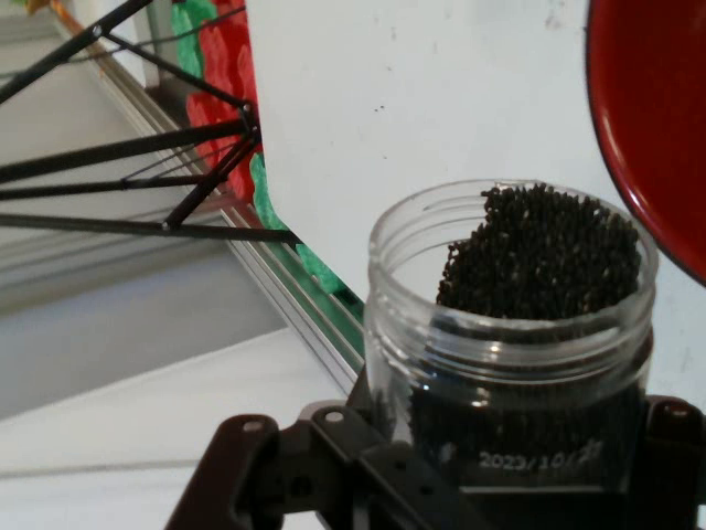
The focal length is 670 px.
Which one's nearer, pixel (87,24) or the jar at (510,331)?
The jar at (510,331) is closer.
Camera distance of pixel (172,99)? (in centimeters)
157.5cm, roughly.
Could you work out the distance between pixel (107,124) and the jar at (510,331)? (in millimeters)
Roughly 1746mm.
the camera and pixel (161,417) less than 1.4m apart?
yes
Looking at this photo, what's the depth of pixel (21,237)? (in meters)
About 1.017m from the camera.
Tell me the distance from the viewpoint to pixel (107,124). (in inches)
That's 66.8in.
